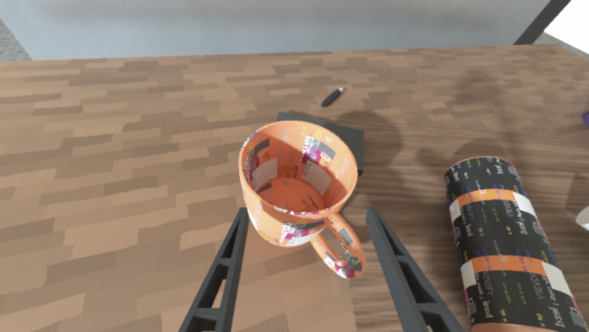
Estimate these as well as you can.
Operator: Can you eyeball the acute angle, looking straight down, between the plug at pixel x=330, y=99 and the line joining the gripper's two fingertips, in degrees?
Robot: 53°.
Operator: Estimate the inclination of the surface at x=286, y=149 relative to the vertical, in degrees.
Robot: 4°.
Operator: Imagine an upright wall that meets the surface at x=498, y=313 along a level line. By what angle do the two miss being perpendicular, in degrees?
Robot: 66°.
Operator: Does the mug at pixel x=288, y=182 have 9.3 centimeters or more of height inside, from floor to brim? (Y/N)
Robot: N.
